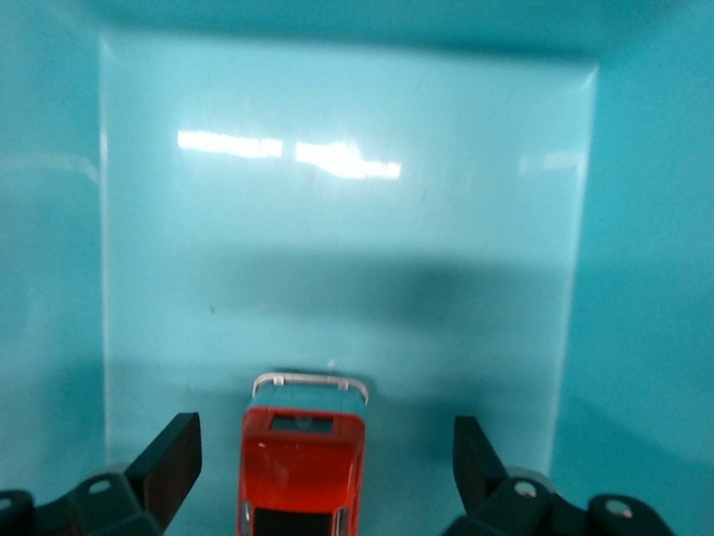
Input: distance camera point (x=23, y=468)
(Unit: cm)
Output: 16.2 cm.
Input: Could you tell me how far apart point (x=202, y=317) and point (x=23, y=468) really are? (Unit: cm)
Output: 8.4 cm.
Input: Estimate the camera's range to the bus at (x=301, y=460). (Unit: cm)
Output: 15.2 cm.
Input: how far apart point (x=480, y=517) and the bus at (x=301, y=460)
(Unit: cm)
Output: 7.7 cm.
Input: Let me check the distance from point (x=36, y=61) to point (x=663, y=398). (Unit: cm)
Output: 25.3 cm.
